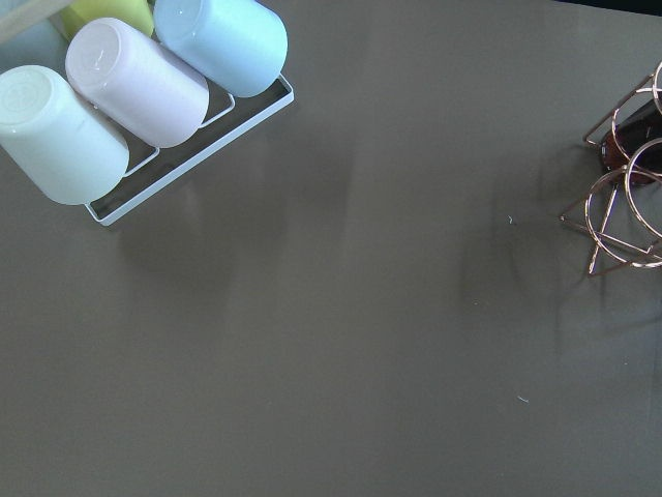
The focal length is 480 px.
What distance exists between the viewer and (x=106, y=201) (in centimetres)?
46.8

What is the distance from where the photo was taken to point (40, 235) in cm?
46.1

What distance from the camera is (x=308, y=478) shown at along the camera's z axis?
1.332ft

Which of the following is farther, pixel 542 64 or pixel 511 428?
pixel 542 64

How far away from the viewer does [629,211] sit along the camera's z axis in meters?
0.467

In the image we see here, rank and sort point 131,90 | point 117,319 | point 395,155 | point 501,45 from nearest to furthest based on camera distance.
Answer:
point 131,90 → point 117,319 → point 395,155 → point 501,45

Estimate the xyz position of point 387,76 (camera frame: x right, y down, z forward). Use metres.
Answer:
(0.059, -0.184, 0.506)

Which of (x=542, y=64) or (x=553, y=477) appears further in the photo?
(x=542, y=64)

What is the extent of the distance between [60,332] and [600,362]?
48.9 cm

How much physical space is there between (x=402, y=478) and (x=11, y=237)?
0.424 meters

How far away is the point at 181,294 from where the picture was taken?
0.446 metres

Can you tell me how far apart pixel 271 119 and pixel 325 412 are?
290mm

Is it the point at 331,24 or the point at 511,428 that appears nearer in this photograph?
the point at 511,428

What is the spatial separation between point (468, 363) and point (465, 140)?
0.724ft

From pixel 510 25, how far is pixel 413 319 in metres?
0.340

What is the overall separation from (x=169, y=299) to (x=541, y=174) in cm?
38.0

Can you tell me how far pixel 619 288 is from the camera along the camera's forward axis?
448 mm

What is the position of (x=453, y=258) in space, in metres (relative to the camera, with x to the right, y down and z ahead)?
(0.115, 0.007, 0.455)

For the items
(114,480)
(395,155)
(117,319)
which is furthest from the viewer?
(395,155)

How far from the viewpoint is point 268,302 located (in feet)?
1.458

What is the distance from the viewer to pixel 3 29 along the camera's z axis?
1.088 feet

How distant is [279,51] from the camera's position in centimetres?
38.9

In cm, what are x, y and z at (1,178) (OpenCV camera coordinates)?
(-32.8, -7.2, 47.6)
